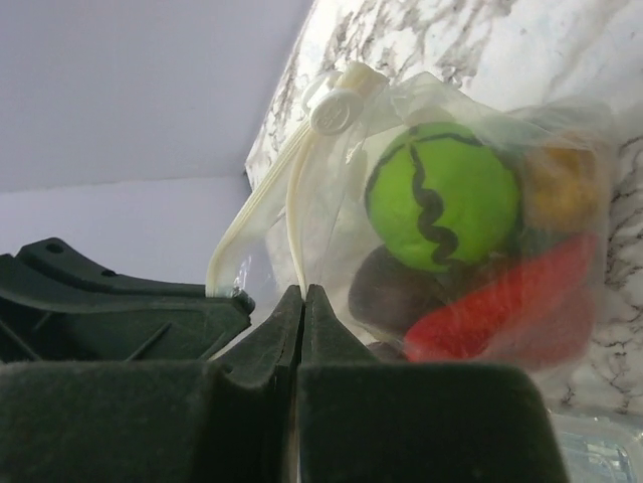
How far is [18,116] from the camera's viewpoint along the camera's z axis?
0.547 meters

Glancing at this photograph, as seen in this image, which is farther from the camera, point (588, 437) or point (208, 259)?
point (208, 259)

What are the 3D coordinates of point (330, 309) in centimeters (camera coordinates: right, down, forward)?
(0.2, 2.0, 11.8)

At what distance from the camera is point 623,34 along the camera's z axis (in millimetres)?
226

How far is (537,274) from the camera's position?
0.194 meters

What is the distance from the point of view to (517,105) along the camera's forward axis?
0.287 metres

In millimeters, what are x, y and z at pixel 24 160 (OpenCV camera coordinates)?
(-484, -134, 630)

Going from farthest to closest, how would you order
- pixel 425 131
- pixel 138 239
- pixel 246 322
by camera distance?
pixel 138 239, pixel 425 131, pixel 246 322

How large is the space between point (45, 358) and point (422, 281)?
0.178m

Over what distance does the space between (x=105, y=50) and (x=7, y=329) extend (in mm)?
455

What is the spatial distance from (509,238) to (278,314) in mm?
137

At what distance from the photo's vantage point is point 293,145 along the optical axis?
16.1cm

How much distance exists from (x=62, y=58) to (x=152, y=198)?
328mm

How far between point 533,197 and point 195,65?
20.54 inches

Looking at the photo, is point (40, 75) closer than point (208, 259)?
Yes

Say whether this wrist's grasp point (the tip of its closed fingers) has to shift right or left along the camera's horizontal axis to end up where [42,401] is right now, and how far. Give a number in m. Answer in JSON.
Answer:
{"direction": "left", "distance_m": 0.017}

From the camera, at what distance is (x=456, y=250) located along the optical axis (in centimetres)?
19.3

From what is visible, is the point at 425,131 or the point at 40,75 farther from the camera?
the point at 40,75

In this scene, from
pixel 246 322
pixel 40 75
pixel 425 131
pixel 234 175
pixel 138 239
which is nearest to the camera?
pixel 246 322

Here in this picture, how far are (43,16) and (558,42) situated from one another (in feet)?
1.678

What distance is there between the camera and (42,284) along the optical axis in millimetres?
177

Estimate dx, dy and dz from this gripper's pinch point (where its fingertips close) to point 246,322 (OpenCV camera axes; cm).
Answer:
(-2.8, 1.5, 2.4)

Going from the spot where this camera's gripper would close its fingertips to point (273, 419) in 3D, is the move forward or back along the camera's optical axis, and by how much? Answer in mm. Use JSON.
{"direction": "back", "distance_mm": 94}

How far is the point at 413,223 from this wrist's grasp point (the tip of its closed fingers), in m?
0.071

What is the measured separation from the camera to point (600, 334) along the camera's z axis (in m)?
0.258

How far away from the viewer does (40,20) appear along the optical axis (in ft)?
1.428

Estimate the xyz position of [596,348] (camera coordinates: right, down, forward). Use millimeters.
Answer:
(182, 70, 261)
